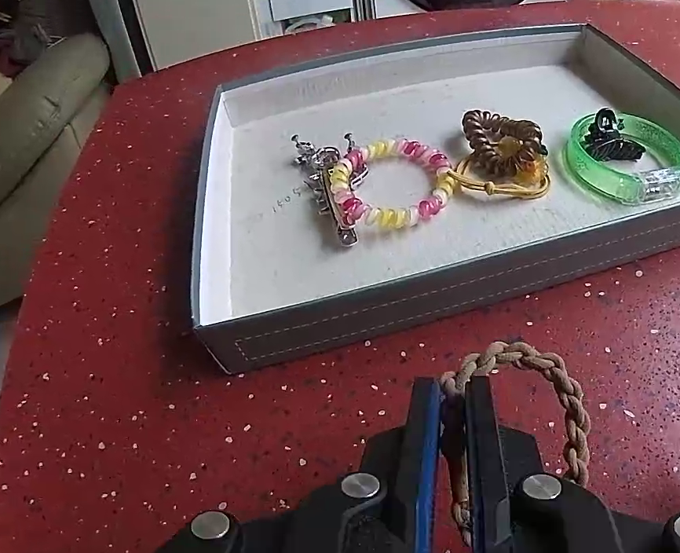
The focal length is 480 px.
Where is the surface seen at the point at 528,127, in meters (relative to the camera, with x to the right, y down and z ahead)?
(0.098, -0.080, 0.236)

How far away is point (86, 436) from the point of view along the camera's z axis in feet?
0.658

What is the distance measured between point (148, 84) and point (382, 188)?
1.077 ft

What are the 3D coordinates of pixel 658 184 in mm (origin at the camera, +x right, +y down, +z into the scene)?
(163, -49, 209)

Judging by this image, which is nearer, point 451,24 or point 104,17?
point 451,24

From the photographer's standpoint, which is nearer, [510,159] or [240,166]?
[510,159]

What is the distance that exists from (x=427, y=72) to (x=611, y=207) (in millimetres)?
175

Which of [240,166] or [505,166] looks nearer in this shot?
[505,166]

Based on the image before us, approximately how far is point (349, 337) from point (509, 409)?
70 mm

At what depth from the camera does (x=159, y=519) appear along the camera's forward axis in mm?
169

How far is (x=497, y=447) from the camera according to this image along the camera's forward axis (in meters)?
0.086

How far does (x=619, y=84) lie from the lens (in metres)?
0.290

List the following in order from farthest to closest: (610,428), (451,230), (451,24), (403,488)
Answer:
(451,24), (451,230), (610,428), (403,488)

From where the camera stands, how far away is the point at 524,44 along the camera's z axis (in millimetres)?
318

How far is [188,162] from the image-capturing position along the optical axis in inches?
12.88

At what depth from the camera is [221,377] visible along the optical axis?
0.206 metres

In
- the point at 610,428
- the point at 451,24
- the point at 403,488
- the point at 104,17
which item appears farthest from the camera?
the point at 104,17

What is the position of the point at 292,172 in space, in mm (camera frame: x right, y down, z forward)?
(-30, -61, 284)

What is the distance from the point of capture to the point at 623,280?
7.69 inches

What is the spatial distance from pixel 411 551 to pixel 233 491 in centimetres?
12.2

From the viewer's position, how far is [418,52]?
31.7cm

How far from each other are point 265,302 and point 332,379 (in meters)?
0.052

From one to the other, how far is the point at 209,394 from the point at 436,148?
7.28 inches
